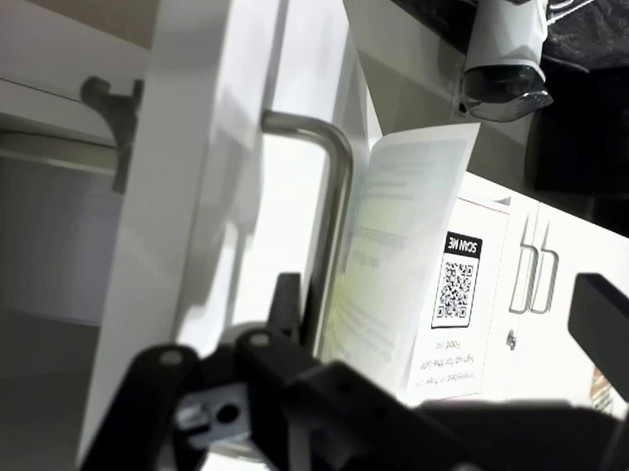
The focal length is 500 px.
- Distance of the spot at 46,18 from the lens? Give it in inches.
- 11.8 inches
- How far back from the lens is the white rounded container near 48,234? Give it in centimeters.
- 38.5 centimeters
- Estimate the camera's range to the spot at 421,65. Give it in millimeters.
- 1074 millimeters
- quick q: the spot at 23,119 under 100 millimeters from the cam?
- no
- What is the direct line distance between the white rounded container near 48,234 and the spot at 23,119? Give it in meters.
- 0.106 meters
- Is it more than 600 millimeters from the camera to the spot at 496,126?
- yes
